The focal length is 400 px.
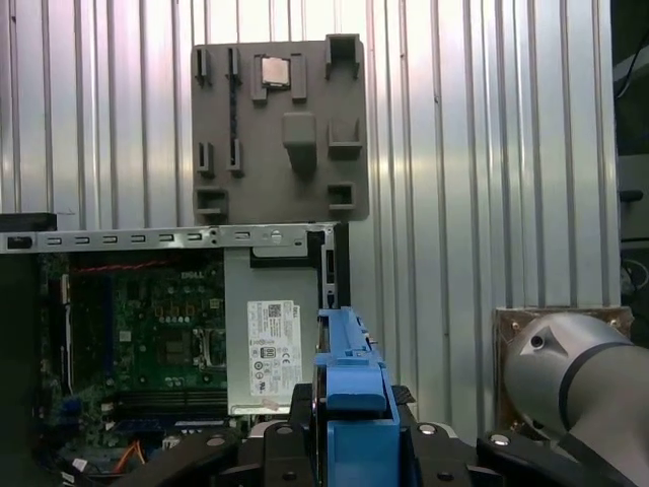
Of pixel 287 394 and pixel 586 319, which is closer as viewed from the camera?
pixel 287 394

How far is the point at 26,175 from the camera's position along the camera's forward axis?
487 mm

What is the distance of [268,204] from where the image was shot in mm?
480

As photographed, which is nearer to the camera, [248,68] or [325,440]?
[325,440]

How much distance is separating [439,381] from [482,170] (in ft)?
0.86

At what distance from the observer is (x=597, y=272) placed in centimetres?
48.8

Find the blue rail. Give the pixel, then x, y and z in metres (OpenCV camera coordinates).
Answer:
(350, 397), at (0.008, 0.046, 0.124)

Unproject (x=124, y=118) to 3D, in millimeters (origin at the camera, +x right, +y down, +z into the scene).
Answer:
(-243, -161, 488)

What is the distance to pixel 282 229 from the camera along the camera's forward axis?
316mm

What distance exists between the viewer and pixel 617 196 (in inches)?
19.22

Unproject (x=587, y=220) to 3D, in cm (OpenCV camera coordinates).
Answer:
(32.4, -3.5, 48.8)

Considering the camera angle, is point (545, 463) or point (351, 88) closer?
point (545, 463)

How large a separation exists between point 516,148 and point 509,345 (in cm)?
23.8

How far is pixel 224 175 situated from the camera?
47.9cm

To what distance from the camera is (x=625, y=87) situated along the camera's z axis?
4.070ft

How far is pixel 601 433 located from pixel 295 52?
489mm

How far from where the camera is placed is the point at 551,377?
40.8cm

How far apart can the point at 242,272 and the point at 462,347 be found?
0.30 m
